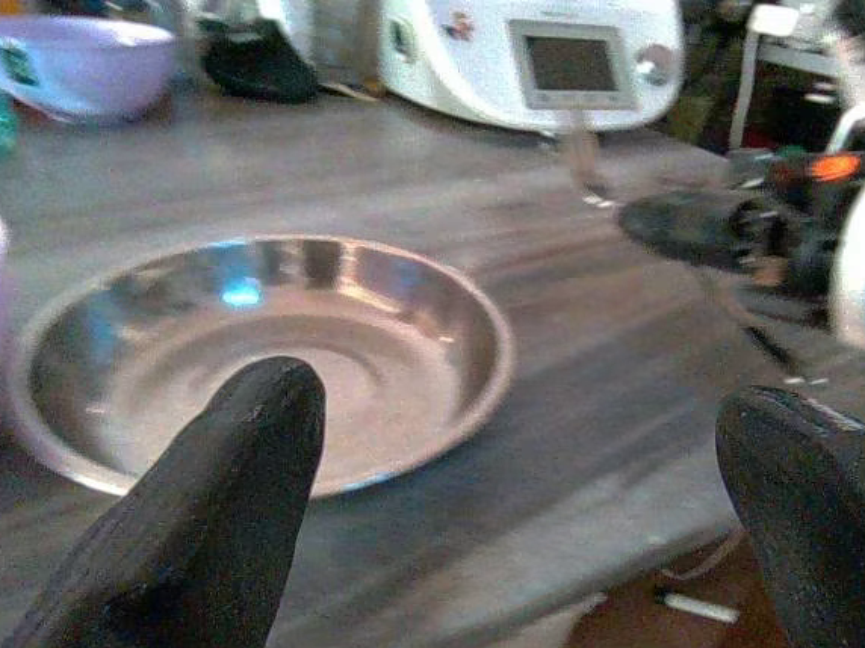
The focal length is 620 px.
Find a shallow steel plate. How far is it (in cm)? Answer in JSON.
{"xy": [121, 361], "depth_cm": 22.0}
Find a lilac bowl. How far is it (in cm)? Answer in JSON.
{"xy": [47, 68], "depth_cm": 43.6}
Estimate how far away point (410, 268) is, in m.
0.266
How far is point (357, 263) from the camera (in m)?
0.270
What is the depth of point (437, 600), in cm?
17.5
